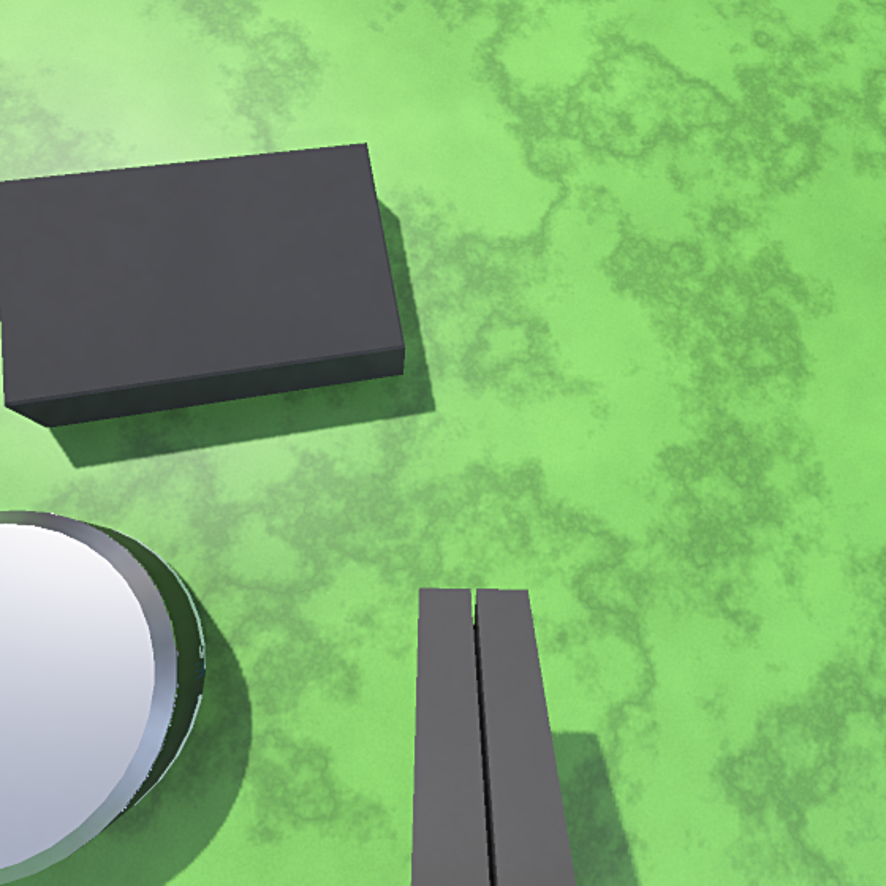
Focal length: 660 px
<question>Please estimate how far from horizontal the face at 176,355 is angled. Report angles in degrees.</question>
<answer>0</answer>
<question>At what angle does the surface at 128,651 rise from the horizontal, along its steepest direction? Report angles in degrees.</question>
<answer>0</answer>
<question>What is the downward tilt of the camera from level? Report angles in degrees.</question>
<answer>76</answer>
